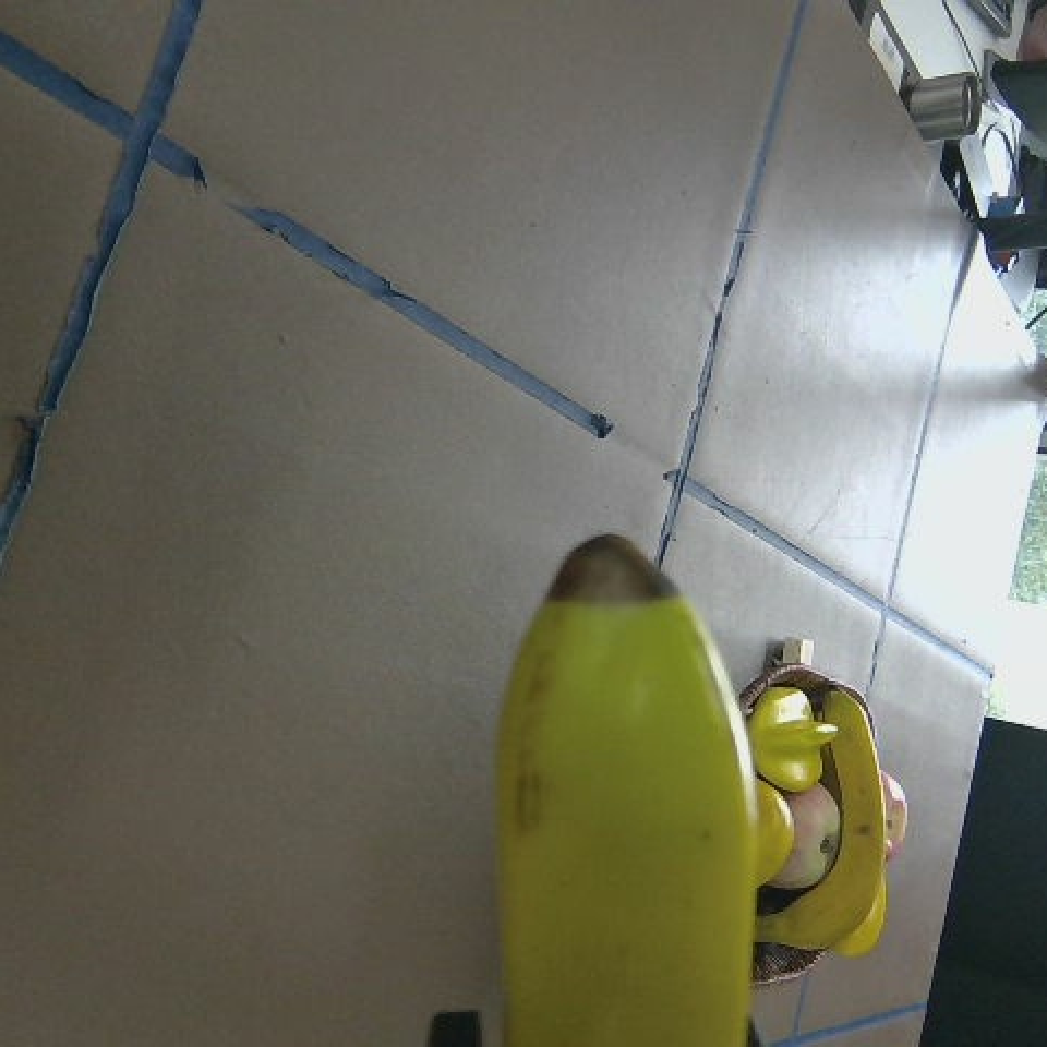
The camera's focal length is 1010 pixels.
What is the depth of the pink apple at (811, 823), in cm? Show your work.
Actual size ≈ 6.9 cm
Edges: (799, 887), (819, 786)
Apparent size = √((819 - 799)² + (887 - 786)²) = 103 px
Depth = focal length × actual size / apparent size = 1010 × 6.9 / 103 = 67.7 cm
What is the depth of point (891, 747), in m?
1.01
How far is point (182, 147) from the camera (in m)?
0.37
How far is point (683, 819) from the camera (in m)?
0.12
